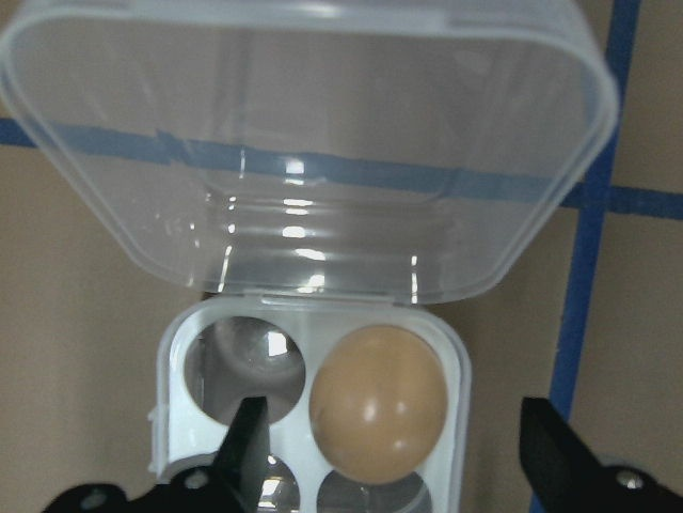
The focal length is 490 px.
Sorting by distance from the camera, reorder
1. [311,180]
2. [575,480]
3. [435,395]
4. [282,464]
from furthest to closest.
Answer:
[311,180]
[282,464]
[435,395]
[575,480]

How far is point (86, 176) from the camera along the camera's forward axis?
18.5 cm

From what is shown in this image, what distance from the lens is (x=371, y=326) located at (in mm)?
153

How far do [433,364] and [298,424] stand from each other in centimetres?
5.0

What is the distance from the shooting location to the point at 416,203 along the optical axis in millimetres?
186

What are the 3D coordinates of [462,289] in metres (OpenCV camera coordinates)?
(0.045, 0.012, 0.192)

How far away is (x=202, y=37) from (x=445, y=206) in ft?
0.35

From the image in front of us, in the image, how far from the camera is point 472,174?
18.6cm

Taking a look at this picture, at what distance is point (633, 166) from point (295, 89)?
5.14 inches

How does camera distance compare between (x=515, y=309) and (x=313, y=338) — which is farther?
(x=515, y=309)

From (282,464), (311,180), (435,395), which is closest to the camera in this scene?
(435,395)

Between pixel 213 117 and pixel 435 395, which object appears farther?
pixel 213 117

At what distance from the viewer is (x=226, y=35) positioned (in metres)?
0.18

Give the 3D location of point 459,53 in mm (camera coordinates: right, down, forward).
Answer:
(41, -74, 180)

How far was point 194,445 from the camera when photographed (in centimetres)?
16.1

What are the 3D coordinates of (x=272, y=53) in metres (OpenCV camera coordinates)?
(-0.026, -0.073, 0.178)

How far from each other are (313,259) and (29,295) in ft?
0.36

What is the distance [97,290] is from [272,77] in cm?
10.5

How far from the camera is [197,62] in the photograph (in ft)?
0.58

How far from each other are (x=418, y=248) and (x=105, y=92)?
0.13 metres

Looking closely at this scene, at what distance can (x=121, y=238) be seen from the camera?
0.19 metres

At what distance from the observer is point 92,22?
17.1 cm
